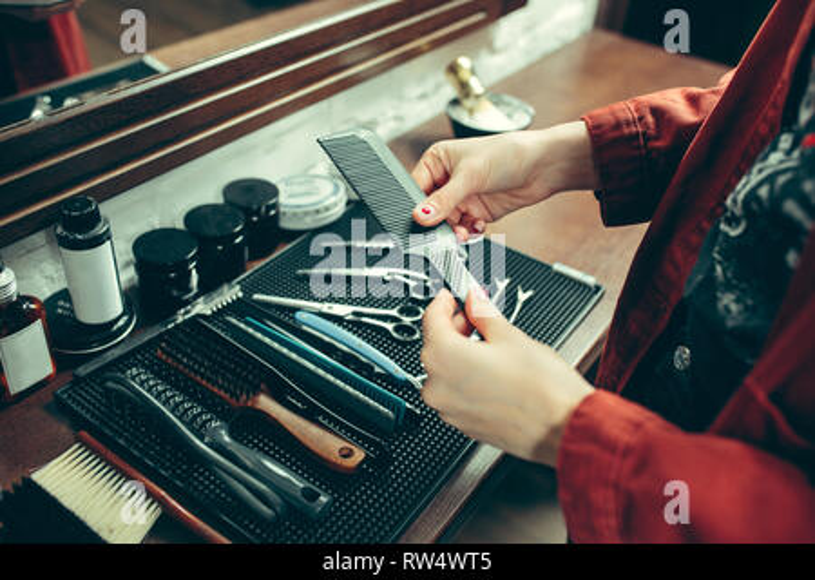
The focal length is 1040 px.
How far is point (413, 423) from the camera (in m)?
0.856
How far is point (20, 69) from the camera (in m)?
0.967
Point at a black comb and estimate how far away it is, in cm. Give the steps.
Pixel: (397, 203)
Endpoints: (337, 133), (469, 289)
Size in the image = sqrt((469 - 337)^2 + (289 - 133)^2) = 204 px
Real size: about 17.0 cm
Depth = focal length * real size / size in the image = 1040 * 17.0 / 204 = 86.7 cm
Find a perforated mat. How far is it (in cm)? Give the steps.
Pixel: (383, 472)
Endpoints: (116, 450), (594, 303)
Size in the image = sqrt((594 - 116)^2 + (450 - 303)^2) = 500 px
Real size: about 39.6 cm
Depth = focal length * real size / size in the image = 1040 * 39.6 / 500 = 82.4 cm
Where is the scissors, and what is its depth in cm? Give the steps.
Pixel: (359, 314)
Endpoints: (252, 296), (419, 328)
Size in the image = sqrt((419 - 252)^2 + (328 - 296)^2) = 170 px
Real size: about 15.5 cm
Depth = focal length * real size / size in the image = 1040 * 15.5 / 170 = 94.8 cm
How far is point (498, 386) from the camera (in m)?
0.717
